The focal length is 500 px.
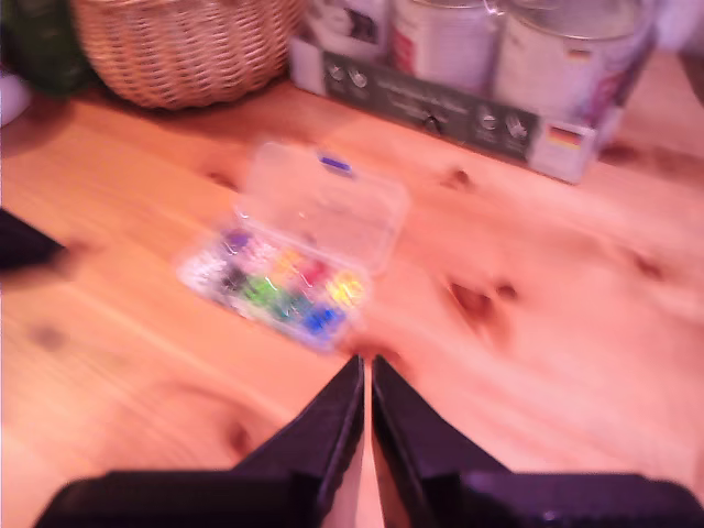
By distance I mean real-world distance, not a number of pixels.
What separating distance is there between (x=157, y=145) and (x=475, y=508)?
1.606ft

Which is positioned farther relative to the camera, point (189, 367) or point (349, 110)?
point (349, 110)

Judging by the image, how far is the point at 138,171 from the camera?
45.1 centimetres

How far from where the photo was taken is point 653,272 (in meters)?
0.355

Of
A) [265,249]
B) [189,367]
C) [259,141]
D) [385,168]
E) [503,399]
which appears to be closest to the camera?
[503,399]

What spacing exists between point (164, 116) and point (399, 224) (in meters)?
0.281

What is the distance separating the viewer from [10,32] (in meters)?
0.494

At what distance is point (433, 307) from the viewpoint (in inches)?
13.50

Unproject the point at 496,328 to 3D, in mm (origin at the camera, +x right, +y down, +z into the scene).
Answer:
(91, 41, 329)

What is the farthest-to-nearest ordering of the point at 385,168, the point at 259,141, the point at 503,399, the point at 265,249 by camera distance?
the point at 259,141 → the point at 385,168 → the point at 265,249 → the point at 503,399

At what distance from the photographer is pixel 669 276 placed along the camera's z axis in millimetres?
352

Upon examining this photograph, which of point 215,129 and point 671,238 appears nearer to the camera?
point 671,238

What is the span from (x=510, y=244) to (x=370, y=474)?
20.0 cm

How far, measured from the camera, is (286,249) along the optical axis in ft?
1.209

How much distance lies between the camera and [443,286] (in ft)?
1.162

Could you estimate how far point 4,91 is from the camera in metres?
0.501

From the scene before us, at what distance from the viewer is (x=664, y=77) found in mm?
522

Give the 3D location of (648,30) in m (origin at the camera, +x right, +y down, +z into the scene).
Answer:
(0.225, -0.184, 0.388)

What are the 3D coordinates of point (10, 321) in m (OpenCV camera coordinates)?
(-0.243, 0.038, 0.348)

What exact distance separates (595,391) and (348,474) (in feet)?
0.812

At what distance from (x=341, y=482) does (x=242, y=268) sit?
28.2cm

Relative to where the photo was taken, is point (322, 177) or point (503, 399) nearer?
point (503, 399)

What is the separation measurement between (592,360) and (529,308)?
50 millimetres
